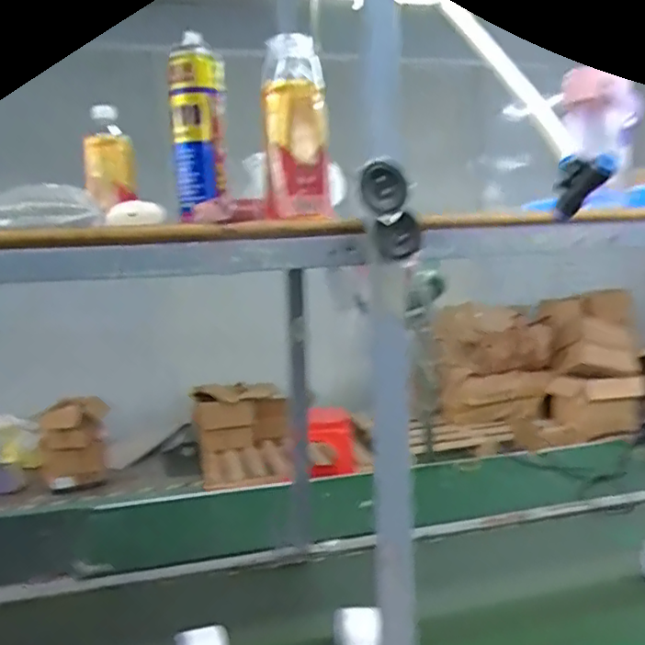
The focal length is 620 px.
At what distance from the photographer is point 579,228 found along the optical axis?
0.727 metres

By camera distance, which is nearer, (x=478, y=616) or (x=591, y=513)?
(x=478, y=616)

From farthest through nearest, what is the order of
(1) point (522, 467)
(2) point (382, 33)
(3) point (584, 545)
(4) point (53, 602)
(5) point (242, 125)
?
1. (1) point (522, 467)
2. (3) point (584, 545)
3. (4) point (53, 602)
4. (5) point (242, 125)
5. (2) point (382, 33)

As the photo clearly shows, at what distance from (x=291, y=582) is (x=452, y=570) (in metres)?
0.303

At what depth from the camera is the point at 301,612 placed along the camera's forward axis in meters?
1.110

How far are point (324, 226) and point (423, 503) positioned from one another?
55.90 inches

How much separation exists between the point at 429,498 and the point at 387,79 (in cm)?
148.5

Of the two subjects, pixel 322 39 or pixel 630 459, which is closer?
pixel 322 39

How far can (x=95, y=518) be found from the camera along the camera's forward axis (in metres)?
1.420

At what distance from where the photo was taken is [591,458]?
1.648m

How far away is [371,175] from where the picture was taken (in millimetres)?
612

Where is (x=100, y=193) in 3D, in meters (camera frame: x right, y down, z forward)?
(-0.321, -0.187, 0.897)

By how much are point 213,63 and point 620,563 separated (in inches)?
45.10

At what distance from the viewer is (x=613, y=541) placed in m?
1.232

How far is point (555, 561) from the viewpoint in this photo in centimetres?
121.0

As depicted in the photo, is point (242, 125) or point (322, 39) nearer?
point (242, 125)

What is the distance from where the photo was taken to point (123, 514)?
4.677 feet

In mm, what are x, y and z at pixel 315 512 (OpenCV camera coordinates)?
(-16, 454, 1482)

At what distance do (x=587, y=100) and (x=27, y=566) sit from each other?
4.770 feet

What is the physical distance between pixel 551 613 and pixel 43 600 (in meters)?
0.825

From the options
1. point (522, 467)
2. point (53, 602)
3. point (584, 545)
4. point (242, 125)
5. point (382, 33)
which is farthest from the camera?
point (522, 467)

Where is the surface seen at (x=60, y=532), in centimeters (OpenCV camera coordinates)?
(-61.4, 49.1, 144.9)

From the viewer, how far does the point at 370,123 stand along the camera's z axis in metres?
0.677
